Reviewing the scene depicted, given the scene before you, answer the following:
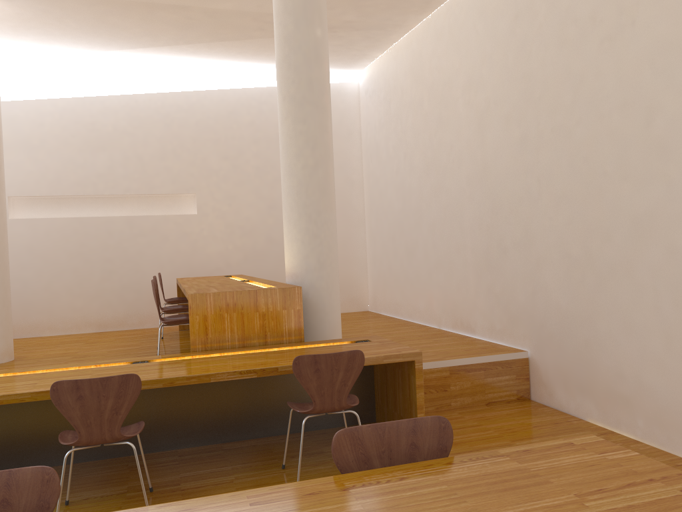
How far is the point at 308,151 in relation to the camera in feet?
14.8

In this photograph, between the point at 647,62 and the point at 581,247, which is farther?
the point at 581,247

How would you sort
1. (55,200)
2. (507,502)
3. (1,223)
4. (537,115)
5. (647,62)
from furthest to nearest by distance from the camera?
(55,200)
(1,223)
(537,115)
(647,62)
(507,502)

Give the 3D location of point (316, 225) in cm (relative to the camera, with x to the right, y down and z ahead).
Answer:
(-19, -24, 454)

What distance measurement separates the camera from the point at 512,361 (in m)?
4.53

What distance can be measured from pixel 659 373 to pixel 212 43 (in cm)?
546

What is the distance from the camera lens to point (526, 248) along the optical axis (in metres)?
4.54

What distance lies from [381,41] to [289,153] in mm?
2812

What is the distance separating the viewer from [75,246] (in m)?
7.01

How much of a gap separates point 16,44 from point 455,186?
4959mm

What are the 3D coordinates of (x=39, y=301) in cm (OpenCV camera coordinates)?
(-352, 53, 689)

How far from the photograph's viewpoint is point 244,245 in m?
7.59

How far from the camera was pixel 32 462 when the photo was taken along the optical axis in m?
3.53

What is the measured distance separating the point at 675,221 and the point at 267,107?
5539mm

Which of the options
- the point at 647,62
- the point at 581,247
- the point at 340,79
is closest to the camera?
the point at 647,62

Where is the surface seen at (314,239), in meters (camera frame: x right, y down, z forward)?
(-0.21, -0.13, 4.53)

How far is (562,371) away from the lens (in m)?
4.20

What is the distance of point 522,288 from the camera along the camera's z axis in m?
4.62

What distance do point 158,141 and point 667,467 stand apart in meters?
6.81

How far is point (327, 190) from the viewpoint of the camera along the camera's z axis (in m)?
4.59

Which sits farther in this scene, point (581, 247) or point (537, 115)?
point (537, 115)

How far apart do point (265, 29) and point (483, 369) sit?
13.5 feet

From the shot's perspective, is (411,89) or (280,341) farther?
(411,89)
